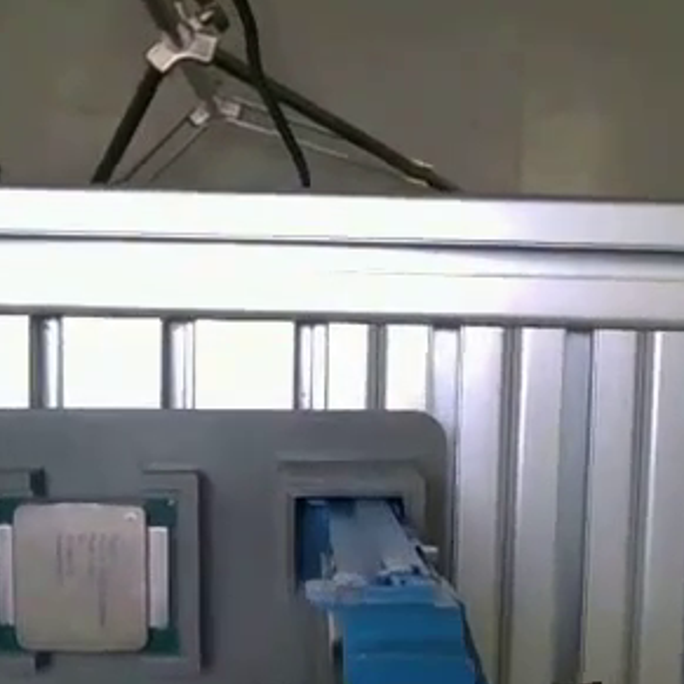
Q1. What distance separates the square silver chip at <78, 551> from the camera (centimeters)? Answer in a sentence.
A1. The distance between the lens and the square silver chip at <78, 551> is 25.9 cm.

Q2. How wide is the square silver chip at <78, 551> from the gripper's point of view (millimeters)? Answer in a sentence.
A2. The square silver chip at <78, 551> measures 37 mm across.

